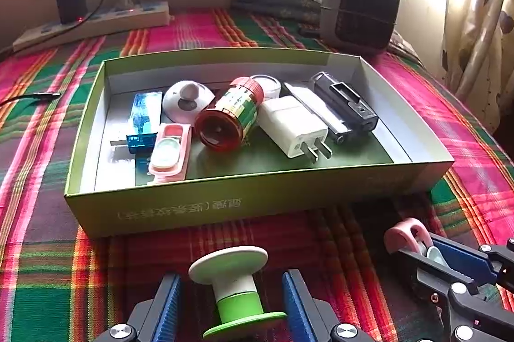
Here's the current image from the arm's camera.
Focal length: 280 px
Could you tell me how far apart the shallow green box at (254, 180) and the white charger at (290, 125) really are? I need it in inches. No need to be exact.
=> Approximately 3 in.
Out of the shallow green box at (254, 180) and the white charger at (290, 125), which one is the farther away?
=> The white charger.
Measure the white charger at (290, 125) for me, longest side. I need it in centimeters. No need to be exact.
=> Approximately 5 cm.
